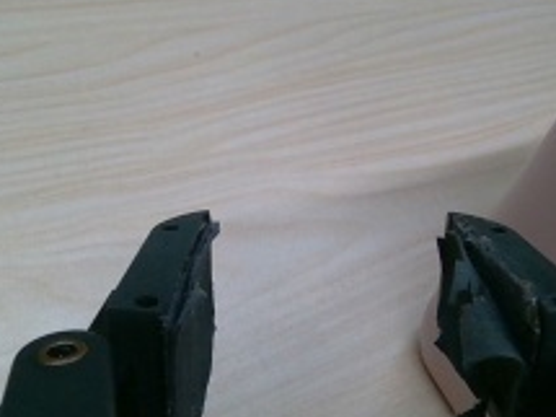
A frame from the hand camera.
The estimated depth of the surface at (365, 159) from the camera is 0.246 meters.
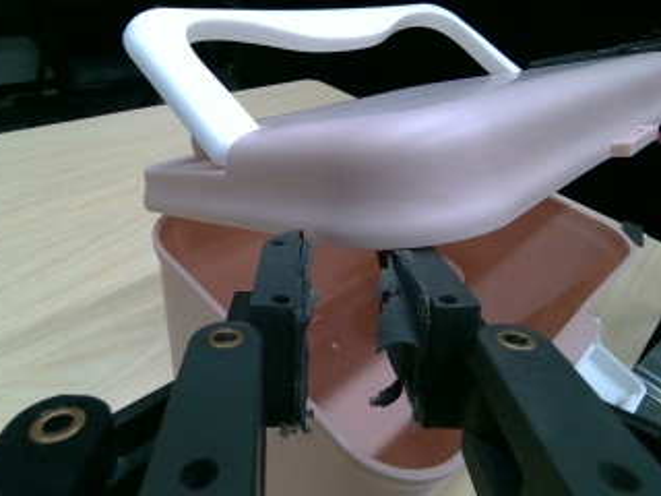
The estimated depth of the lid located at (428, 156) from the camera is 0.095 meters.
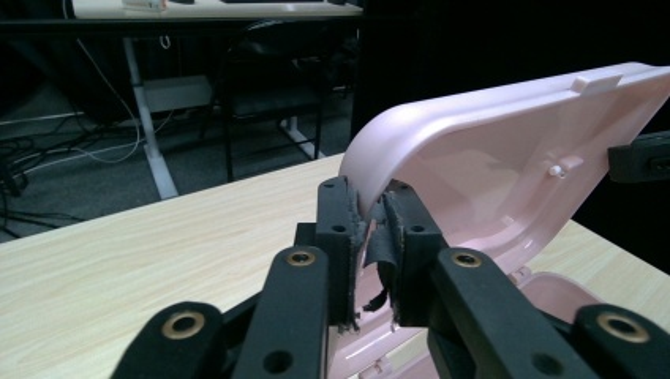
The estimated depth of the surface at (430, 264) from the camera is 0.079 meters.
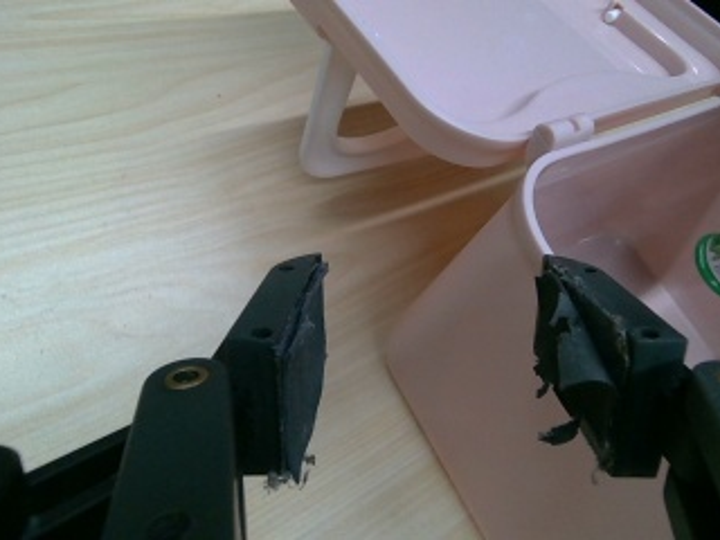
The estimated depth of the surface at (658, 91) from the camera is 0.213 meters.
